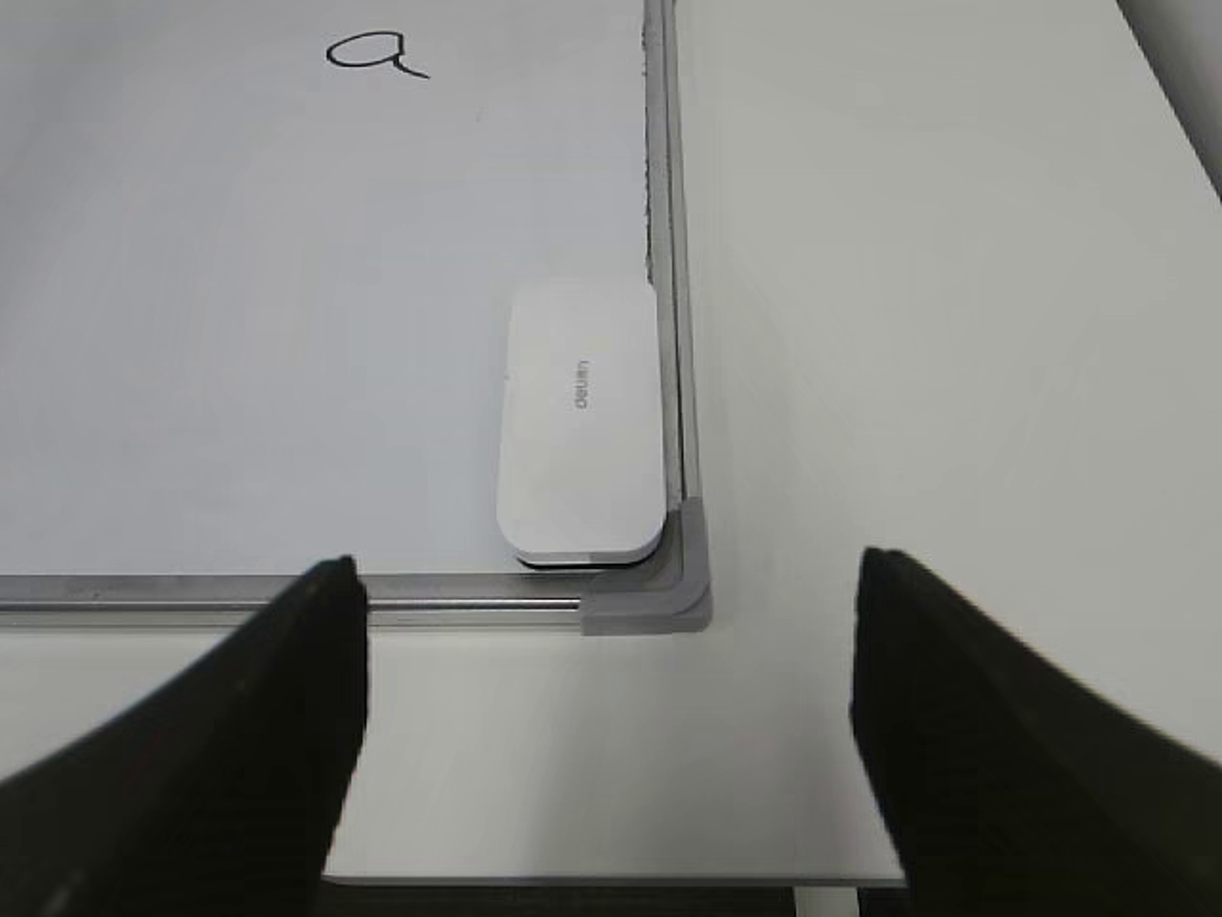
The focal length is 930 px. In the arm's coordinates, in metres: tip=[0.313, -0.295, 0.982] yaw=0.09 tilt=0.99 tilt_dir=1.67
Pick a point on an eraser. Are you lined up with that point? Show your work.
Eraser: at (581, 421)
Spot straight below the gripper: (603, 855)
Gap right in the picture ≈ -0.007 m
Gap up in the picture ≈ 0.143 m
Picture right, in the arm's axes = (cos(yaw), sin(yaw)) = (cos(0.09), sin(0.09)) = (0.996, 0.090)
Picture up, in the arm's axes = (-sin(yaw), cos(yaw)) = (-0.090, 0.996)
Move = gap right × picture right + gap up × picture up = -0.007 × (0.996, 0.090) + 0.143 × (-0.090, 0.996) = (-0.020, 0.142) m
Target = tip + move = (0.313, -0.295) + (-0.020, 0.142) = (0.293, -0.153) m
Length of the move = √((-0.020)² + 0.142²) = 0.143 m
Lined up (within 0.02 m)? 0.143 ≥ 0.02, so no
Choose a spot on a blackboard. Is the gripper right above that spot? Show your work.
Blackboard: at (657, 230)
Spot straight below the gripper: (603, 855)
Gap right in the picture ≈ 0.028 m
Gap up in the picture ≈ 0.273 m
Picture right, in the arm's axes = (cos(yaw), sin(yaw)) = (cos(0.09), sin(0.09)) = (0.996, 0.090)
Picture up, in the arm's axes = (-sin(yaw), cos(yaw)) = (-0.090, 0.996)
Move = gap right × picture right + gap up × picture up = 0.028 × (0.996, 0.090) + 0.273 × (-0.090, 0.996) = (0.003, 0.274) m
Target = tip + move = (0.313, -0.295) + (0.003, 0.274) = (0.316, -0.021) m
Length of the move = √(0.003² + 0.274²) = 0.274 m
Lined up (within 0.02 m)? 0.274 ≥ 0.02, so no
